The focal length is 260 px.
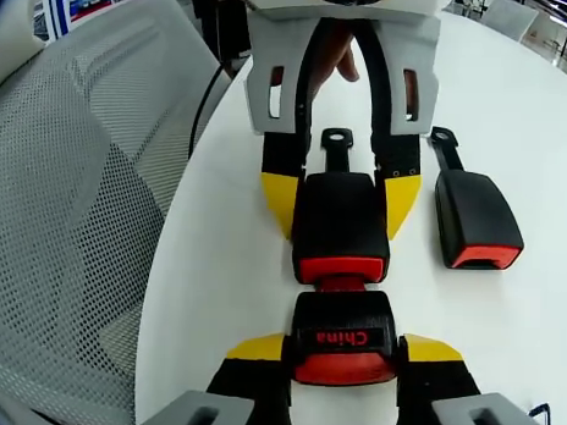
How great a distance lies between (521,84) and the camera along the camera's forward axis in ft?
1.00

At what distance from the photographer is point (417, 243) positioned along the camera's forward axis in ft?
0.50

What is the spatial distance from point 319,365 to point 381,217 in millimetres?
84

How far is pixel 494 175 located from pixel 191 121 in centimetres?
33.2

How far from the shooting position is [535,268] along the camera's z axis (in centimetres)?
11.9

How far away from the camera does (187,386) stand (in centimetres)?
11.8

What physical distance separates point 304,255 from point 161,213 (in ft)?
0.53

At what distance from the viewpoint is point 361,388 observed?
105mm

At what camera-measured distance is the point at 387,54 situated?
9.7cm

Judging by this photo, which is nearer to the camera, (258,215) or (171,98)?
(258,215)

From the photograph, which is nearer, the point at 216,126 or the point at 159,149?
the point at 159,149

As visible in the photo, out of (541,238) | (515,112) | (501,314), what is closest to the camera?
(501,314)

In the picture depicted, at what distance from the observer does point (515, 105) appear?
9.96 inches

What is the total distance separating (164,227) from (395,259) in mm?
174

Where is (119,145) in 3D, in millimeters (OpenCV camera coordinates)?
(-156, -63, 202)

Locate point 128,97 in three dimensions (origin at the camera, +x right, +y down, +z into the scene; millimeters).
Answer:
(-165, -119, 214)

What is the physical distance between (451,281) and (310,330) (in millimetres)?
95

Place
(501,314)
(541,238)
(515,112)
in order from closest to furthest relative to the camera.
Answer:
(501,314) < (541,238) < (515,112)

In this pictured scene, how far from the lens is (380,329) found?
0.10 meters

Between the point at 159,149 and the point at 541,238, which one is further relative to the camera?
the point at 159,149

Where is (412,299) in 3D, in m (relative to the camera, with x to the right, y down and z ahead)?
(0.073, 0.051, 0.130)

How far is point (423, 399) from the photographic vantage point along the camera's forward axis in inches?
2.14

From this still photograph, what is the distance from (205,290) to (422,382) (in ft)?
0.44
